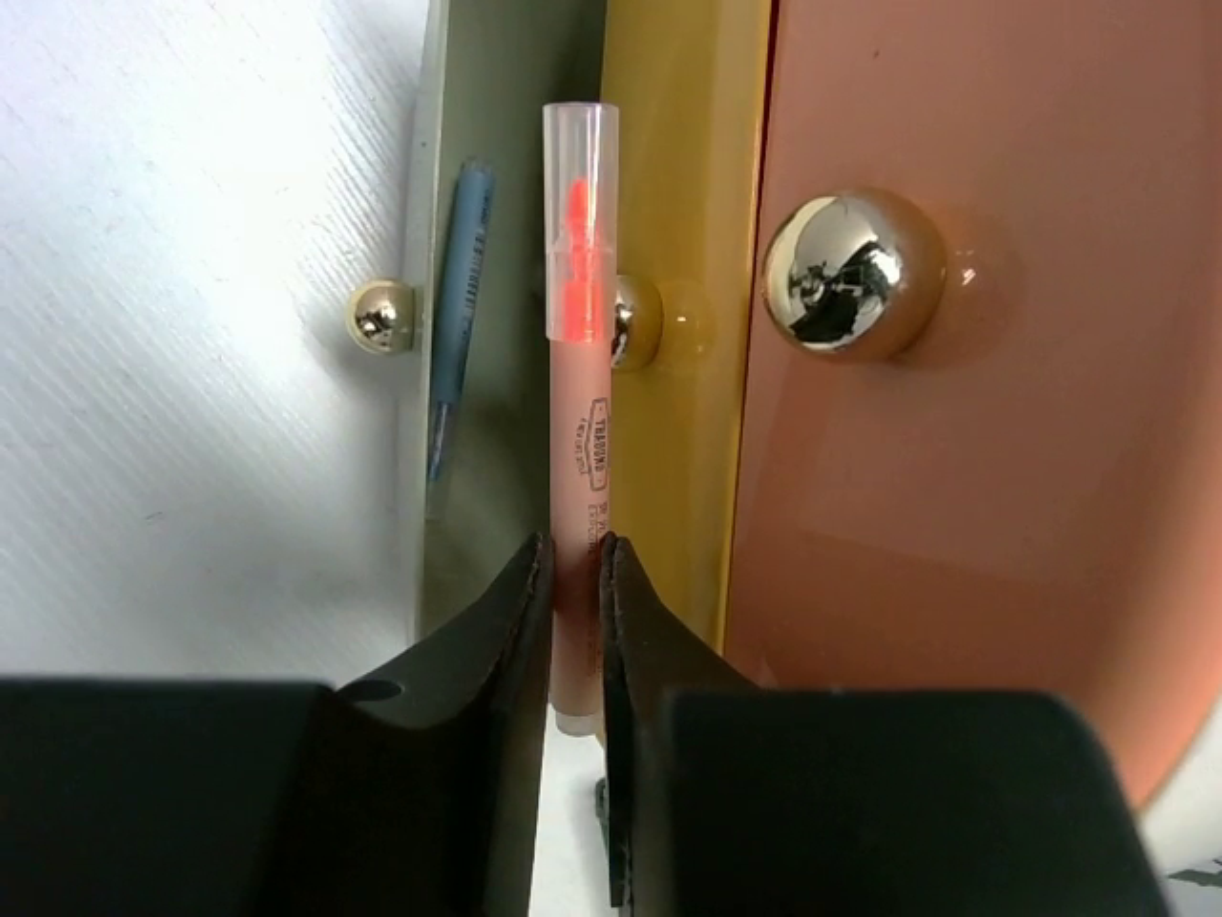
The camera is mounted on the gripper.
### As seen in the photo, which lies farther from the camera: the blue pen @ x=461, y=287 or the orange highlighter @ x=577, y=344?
blue pen

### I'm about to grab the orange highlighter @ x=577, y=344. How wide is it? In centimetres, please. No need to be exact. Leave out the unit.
1

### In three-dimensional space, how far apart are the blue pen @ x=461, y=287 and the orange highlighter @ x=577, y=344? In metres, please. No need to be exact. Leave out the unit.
0.08

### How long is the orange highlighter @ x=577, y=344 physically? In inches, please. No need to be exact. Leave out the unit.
5

